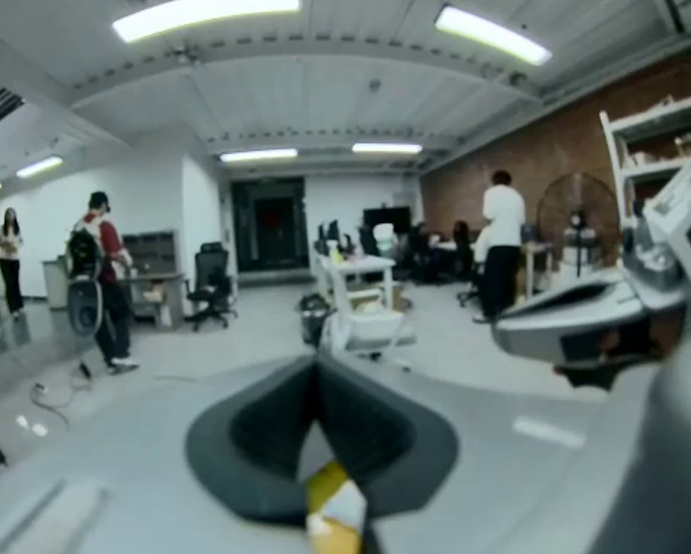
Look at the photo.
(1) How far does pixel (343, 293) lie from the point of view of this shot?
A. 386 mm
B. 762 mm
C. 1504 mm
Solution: C
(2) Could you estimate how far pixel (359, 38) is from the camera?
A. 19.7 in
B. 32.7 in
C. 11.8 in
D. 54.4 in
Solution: D
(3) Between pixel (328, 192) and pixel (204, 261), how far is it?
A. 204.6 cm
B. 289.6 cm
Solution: B
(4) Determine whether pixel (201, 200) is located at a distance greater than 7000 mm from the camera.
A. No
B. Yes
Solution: A
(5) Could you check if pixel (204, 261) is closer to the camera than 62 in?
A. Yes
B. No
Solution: B
